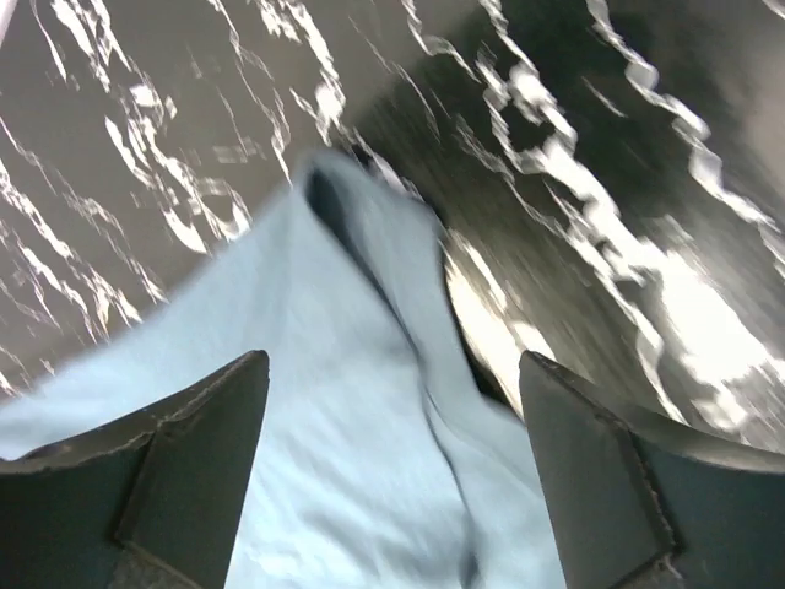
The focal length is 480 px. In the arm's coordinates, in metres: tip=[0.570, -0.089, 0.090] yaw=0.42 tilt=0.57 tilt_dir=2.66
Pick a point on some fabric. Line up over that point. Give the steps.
Fabric: at (394, 479)
Going straight down, the gripper lands at: (457, 275)
Gap right in the picture ≈ -0.032 m
Gap up in the picture ≈ -0.136 m
Picture right, in the arm's axes = (cos(yaw), sin(yaw)) = (cos(0.42), sin(0.42)) = (0.913, 0.408)
Picture up, in the arm's axes = (-sin(yaw), cos(yaw)) = (-0.408, 0.913)
Move = gap right × picture right + gap up × picture up = -0.032 × (0.913, 0.408) + (-0.136) × (-0.408, 0.913) = (0.026, -0.137) m
Target = tip + move = (0.570, -0.089) + (0.026, -0.137) = (0.596, -0.226) m
Length of the move = √(0.026² + (-0.137)²) = 0.139 m
Lined up before the move (within 0.02 m)? 0.139 ≥ 0.02, so no
